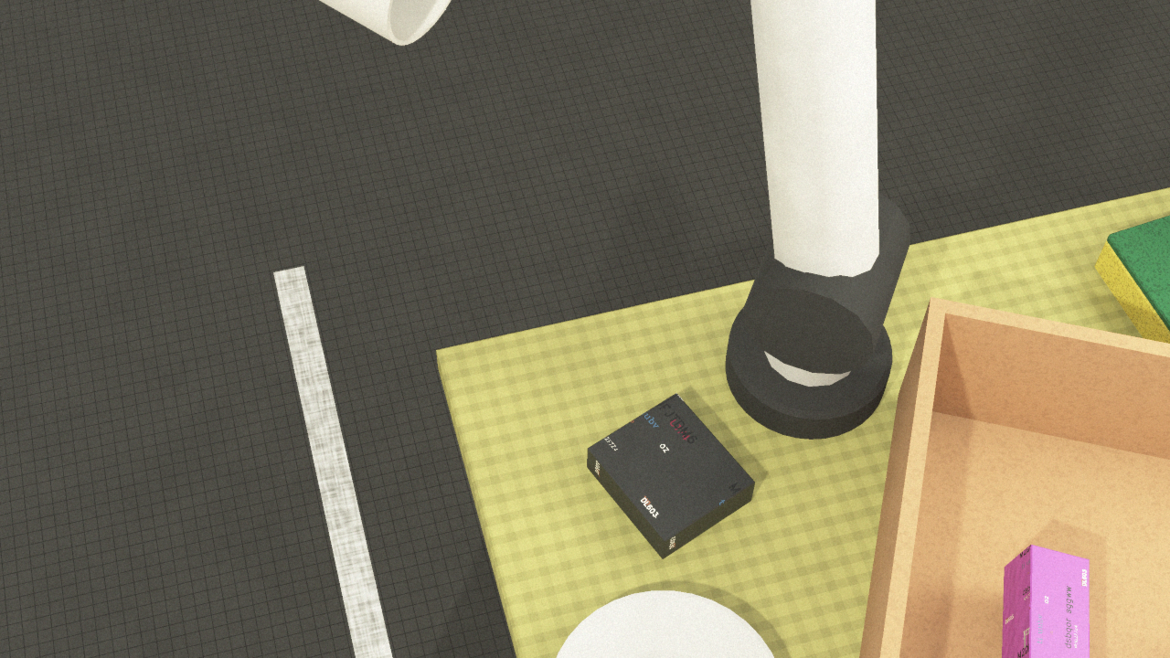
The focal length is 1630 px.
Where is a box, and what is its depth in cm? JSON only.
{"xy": [670, 475], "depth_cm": 108.7}
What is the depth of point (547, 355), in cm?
117.2
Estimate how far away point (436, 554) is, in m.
1.966
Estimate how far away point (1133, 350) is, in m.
1.038
